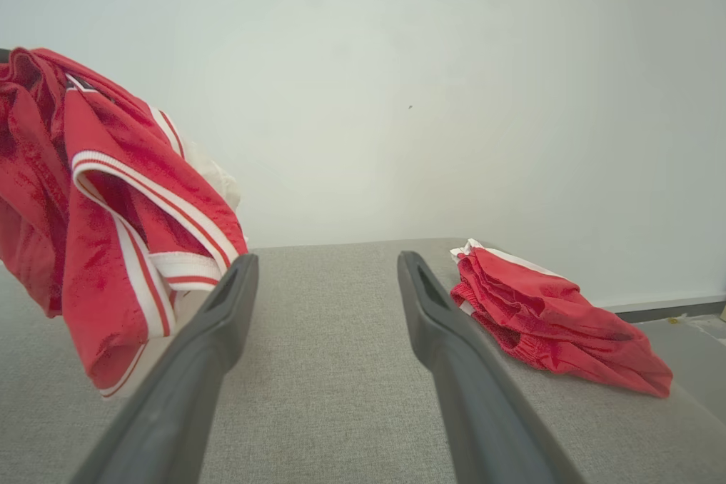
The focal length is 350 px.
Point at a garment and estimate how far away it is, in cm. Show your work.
Pixel: (98, 205)
Edge pixels: (3, 263), (176, 132)
Apparent span = sqrt((176 - 3)^2 + (263 - 132)^2) = 217 px
Real span: about 13.0 cm
Distance from the camera = focal length * real span / apparent span = 350 * 13.0 / 217 = 21.0 cm
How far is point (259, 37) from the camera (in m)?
0.574
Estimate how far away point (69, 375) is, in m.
0.289
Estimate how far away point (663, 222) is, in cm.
75.4
